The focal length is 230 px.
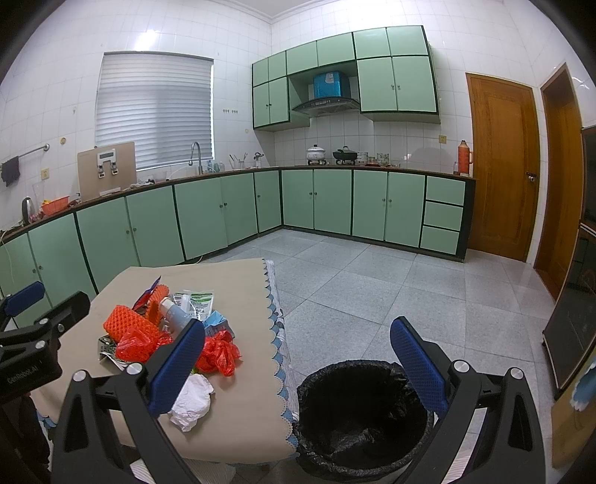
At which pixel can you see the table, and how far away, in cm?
[238, 427], 22.6 cm

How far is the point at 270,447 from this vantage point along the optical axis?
0.679 feet

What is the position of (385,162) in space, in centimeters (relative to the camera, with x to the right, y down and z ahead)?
(86.1, -90.5, 202.0)

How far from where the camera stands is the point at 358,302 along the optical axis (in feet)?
4.419

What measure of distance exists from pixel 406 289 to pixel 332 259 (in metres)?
0.727

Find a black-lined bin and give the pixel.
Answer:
(361, 413)

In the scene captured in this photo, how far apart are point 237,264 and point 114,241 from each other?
1363mm

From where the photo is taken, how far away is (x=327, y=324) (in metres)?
1.176

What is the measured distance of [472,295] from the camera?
1269 mm

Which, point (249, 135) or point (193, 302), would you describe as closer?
point (193, 302)

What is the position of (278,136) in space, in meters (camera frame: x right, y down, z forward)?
(-0.310, -1.767, 3.137)

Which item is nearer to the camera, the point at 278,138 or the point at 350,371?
the point at 350,371

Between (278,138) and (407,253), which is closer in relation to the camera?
(407,253)

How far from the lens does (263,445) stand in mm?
208

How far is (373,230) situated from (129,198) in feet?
7.295

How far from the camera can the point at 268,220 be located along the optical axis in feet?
8.794

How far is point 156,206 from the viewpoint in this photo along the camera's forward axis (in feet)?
5.106

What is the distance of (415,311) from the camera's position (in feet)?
3.978

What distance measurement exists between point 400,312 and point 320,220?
1.554 m
